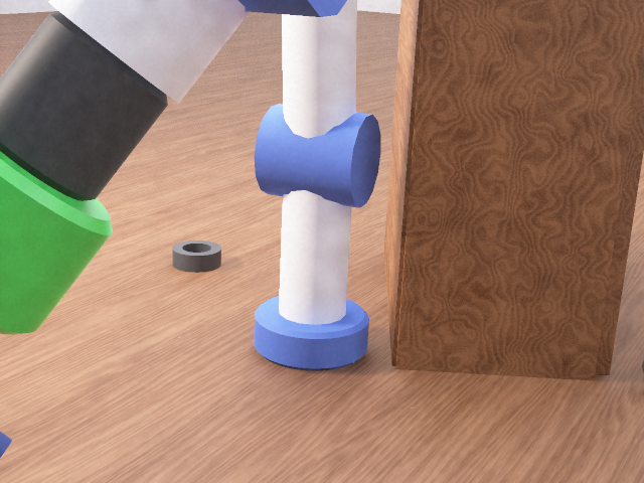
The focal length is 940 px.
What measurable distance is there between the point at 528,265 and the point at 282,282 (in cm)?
20.7

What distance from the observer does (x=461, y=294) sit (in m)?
0.78

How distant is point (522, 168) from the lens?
2.455ft

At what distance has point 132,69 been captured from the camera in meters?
0.33

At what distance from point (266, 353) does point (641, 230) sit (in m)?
0.65

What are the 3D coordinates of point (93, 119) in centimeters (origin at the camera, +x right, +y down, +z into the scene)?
(-8.0, -4.3, 33.1)

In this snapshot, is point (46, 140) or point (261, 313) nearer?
point (46, 140)

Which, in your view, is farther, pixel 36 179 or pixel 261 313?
pixel 261 313

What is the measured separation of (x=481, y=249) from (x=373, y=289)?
23.5 cm

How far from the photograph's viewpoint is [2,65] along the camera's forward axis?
239.8 centimetres

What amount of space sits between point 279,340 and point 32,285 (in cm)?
46.7

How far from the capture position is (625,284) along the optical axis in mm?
1038

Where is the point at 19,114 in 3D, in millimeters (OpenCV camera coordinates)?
(-105, -44, 328)

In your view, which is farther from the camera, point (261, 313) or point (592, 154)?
point (261, 313)

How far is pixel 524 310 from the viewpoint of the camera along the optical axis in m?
0.79

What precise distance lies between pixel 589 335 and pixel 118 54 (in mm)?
568

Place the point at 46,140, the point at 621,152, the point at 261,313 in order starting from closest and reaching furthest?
the point at 46,140 < the point at 621,152 < the point at 261,313

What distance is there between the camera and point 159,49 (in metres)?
0.33

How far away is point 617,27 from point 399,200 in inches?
9.08

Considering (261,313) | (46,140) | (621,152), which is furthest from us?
(261,313)

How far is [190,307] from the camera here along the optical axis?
0.92 meters

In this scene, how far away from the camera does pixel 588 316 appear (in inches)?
30.87

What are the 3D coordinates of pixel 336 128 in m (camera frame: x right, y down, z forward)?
(0.012, -0.090, 0.747)
